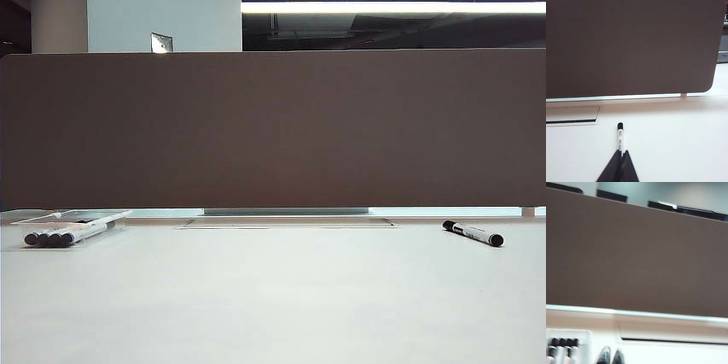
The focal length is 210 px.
Prompt: State the distance between the gripper fingertips and the box @ (585, 358).
Response: 38.9 cm

